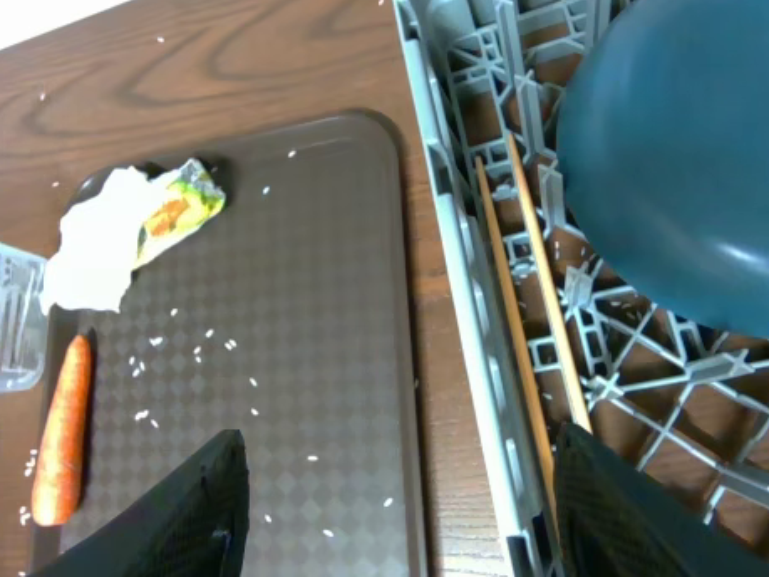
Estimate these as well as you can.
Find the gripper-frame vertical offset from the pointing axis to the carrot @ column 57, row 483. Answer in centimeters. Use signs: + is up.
-22.7

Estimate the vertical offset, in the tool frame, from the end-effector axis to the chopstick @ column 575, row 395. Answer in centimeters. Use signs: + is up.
-11.8

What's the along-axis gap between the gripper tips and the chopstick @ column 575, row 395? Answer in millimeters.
178

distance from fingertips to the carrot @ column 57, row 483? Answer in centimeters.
39.9

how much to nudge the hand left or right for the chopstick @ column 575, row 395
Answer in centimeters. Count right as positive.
+9.7

